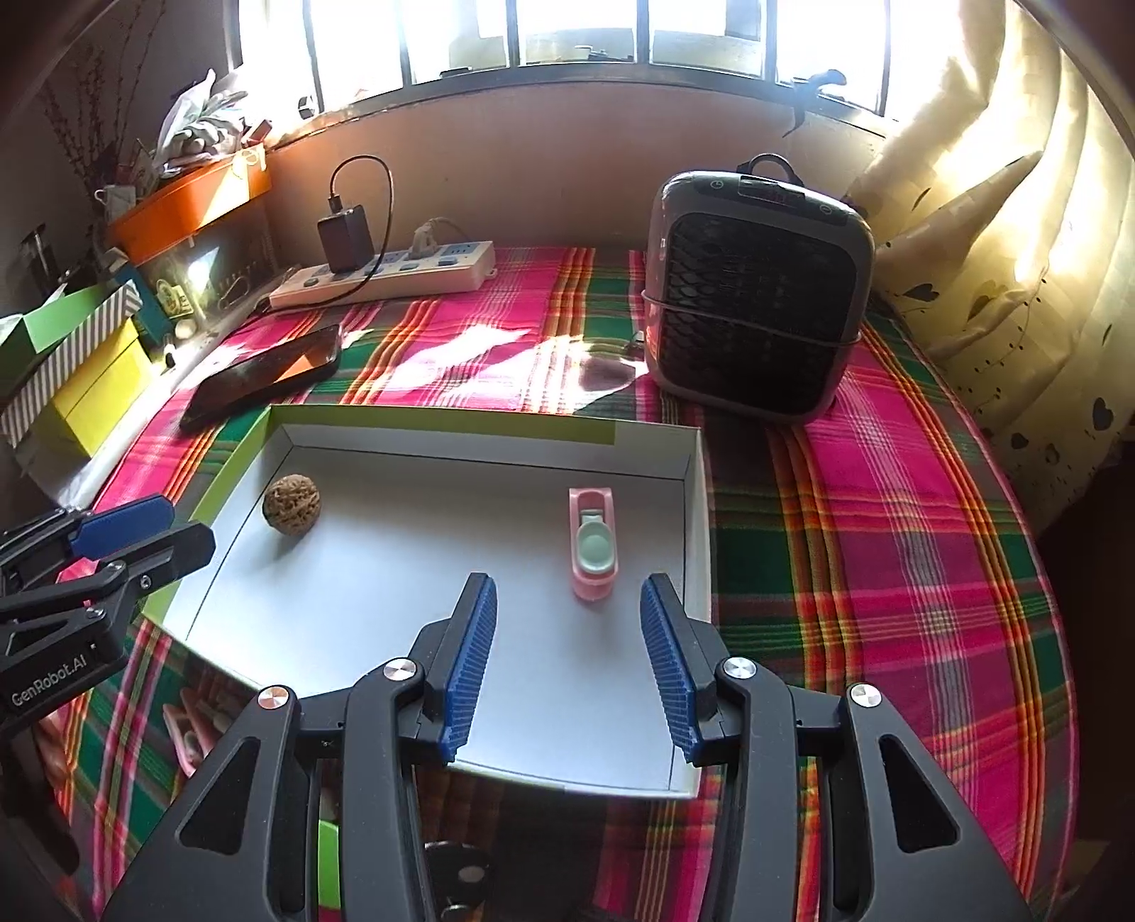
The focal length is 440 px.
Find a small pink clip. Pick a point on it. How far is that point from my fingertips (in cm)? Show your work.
Where the fingertips would meet: at (567, 596), depth ≈ 12.9 cm
Small pink clip: at (589, 507), depth ≈ 18.0 cm
Ahead = object depth - fingertip depth = 18.0 - 12.9 = 5.1 cm
Right of the fingertips ≈ 0.9 cm
Down from the fingertips ≈ -2.4 cm
Straight-line distance = √(ahead² + right² + down²) = √(5.1² + 0.9² + (-2.4)²) = 5.7 cm
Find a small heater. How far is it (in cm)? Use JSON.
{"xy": [758, 270], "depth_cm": 17.3}
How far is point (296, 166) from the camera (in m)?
0.402
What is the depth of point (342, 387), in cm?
27.9
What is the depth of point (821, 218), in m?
0.146
